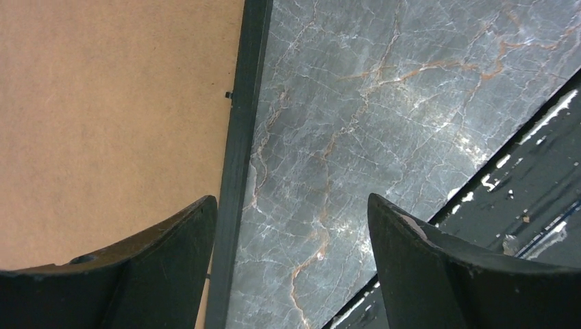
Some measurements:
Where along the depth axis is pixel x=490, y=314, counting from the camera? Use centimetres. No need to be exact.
6 cm.
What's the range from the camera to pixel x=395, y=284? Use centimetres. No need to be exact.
11 cm.
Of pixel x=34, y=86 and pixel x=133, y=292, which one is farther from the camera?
Pixel x=34, y=86.
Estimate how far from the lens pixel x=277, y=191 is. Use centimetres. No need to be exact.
23 cm.
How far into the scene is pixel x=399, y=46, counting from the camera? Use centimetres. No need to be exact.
20 cm.
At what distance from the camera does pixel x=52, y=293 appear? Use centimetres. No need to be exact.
5 cm.
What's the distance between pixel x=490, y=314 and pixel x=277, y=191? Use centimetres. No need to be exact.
18 cm.
